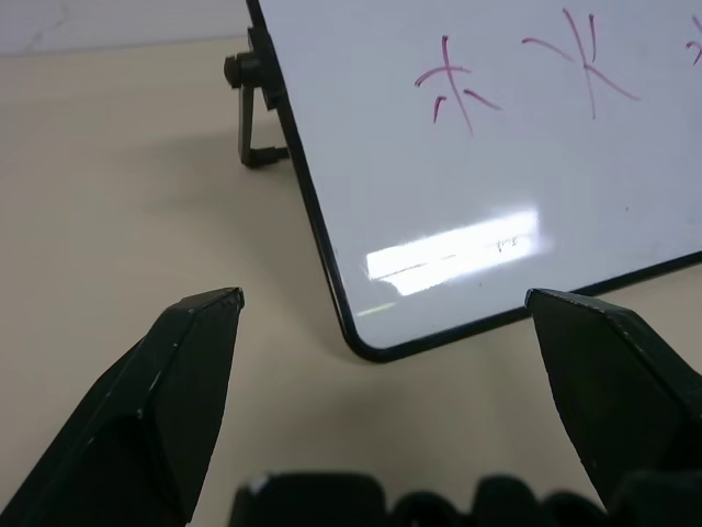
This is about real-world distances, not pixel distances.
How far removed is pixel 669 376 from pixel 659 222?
162 mm

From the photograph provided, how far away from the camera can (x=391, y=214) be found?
0.546 ft

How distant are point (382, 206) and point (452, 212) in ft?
0.10

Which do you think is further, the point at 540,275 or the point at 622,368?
the point at 540,275

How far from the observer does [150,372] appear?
0.208 ft

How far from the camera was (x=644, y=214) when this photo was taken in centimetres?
19.0

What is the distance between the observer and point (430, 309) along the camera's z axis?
6.32 inches

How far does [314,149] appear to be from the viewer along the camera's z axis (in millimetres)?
166

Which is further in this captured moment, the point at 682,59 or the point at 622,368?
the point at 682,59

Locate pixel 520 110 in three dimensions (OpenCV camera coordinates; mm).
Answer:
(75, -70, 188)

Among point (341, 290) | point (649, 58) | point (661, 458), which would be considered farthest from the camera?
point (649, 58)

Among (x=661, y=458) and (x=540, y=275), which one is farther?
(x=540, y=275)

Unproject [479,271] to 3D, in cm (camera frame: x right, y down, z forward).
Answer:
(5.1, 0.1, 16.8)

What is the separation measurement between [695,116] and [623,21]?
0.195 ft

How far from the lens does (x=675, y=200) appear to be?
0.20 m

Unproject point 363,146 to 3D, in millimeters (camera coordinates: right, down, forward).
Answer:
(6, -48, 170)

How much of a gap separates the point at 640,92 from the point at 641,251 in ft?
0.27

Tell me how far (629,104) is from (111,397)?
23.8 cm

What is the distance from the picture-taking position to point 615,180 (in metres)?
0.19

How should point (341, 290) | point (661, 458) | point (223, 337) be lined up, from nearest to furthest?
1. point (661, 458)
2. point (223, 337)
3. point (341, 290)

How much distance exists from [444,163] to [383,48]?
0.06m

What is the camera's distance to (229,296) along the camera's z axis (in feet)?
0.32

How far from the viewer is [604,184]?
0.621 feet
